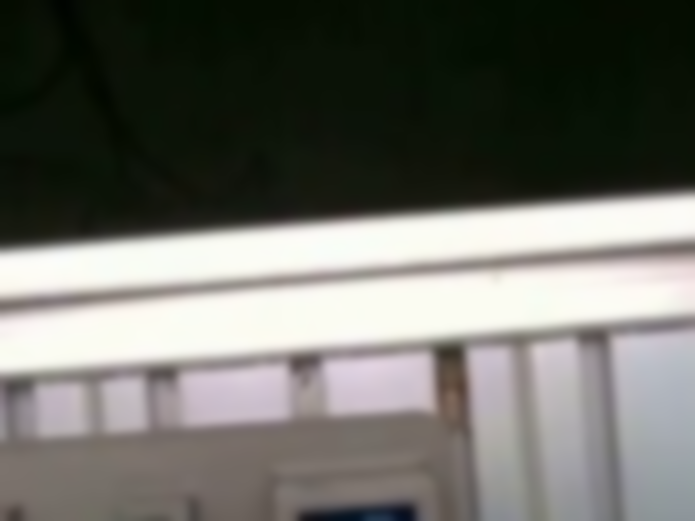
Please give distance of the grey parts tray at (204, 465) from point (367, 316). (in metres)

Approx. 0.060 m

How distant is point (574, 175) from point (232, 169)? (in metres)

Approx. 0.360 m

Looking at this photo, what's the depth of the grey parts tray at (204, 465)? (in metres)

Approx. 0.286 m

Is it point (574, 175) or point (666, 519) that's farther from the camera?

Point (574, 175)

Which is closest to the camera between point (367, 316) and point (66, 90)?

Point (367, 316)

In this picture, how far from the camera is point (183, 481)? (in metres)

Approx. 0.284 m

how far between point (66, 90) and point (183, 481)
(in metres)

Approx. 0.928 m

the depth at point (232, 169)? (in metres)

Approx. 1.138 m

